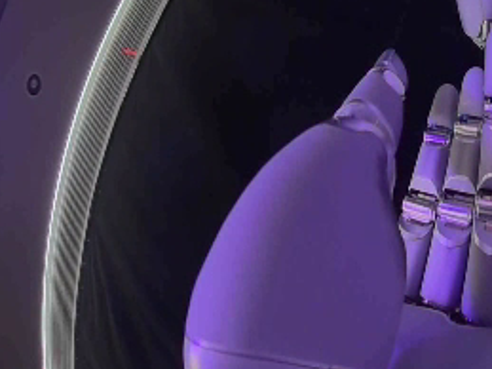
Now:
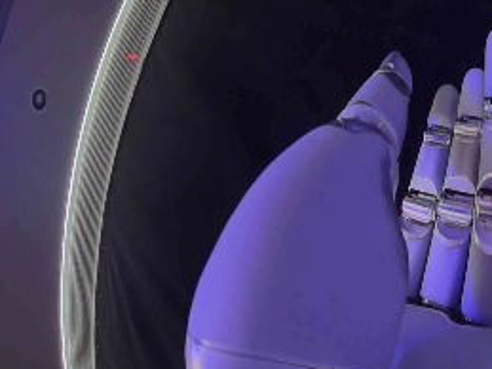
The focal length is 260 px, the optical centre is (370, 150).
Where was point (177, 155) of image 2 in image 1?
[168, 156]
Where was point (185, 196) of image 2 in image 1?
[173, 199]
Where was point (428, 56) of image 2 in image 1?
[422, 87]
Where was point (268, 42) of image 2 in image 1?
[265, 55]
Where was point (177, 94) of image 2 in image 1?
[172, 94]
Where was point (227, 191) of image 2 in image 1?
[215, 199]
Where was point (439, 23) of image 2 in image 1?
[435, 55]
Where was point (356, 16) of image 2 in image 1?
[353, 39]
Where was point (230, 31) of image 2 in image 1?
[228, 38]
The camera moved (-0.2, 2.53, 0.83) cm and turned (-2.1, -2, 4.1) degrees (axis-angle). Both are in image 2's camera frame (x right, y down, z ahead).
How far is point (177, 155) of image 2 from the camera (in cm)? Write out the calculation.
Match in image 1: (168, 156)
Lens distortion: too large to triangulate
Estimated depth ≈ 73.9 cm
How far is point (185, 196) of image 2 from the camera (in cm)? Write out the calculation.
Match in image 1: (173, 199)
Lens distortion: too large to triangulate
Estimated depth ≈ 70.3 cm
